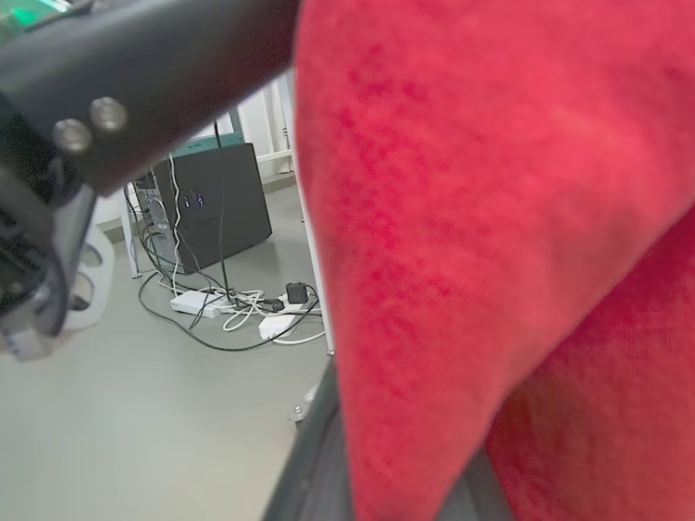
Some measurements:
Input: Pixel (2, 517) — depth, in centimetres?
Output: Looks like 82.1 centimetres.
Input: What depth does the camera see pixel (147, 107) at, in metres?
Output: Around 0.068 metres.
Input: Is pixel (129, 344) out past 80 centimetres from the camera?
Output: Yes
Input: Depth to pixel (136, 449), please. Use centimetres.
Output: 94.4 centimetres.
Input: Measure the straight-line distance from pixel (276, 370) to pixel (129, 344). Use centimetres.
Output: Estimated: 54.3 centimetres.
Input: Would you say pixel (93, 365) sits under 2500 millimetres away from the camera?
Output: Yes
